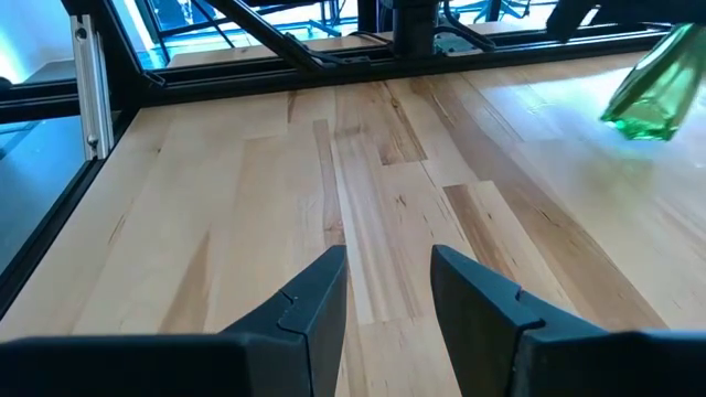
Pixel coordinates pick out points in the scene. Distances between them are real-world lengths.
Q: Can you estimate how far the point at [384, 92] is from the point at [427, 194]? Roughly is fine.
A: about 8 inches
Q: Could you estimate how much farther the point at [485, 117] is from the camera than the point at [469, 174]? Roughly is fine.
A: about 3 inches
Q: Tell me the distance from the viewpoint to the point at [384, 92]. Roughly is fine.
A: about 17 inches
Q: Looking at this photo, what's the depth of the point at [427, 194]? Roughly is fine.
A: about 12 inches
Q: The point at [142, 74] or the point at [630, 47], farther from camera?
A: the point at [630, 47]
